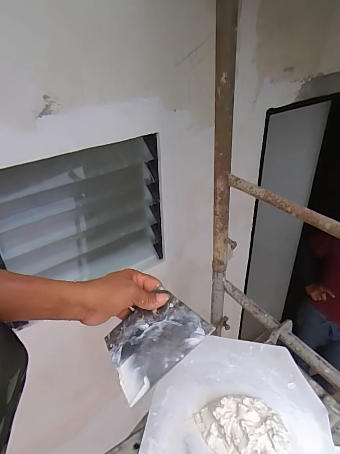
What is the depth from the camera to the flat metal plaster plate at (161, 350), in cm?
42.9
